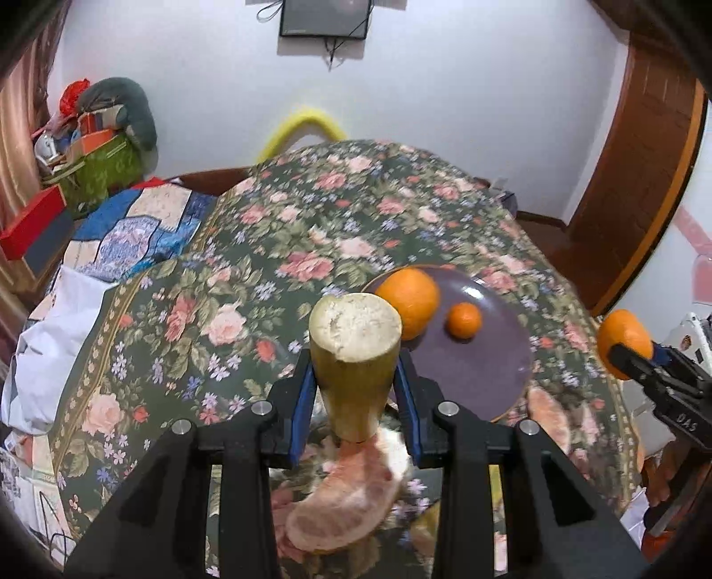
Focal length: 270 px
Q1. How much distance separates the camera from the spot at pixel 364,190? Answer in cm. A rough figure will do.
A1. 47

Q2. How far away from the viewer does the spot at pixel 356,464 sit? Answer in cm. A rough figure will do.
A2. 16

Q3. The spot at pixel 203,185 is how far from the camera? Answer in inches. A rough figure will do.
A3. 30

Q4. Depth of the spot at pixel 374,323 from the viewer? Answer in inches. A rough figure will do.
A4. 4

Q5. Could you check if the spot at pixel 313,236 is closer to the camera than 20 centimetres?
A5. no

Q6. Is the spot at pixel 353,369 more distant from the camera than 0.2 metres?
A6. no

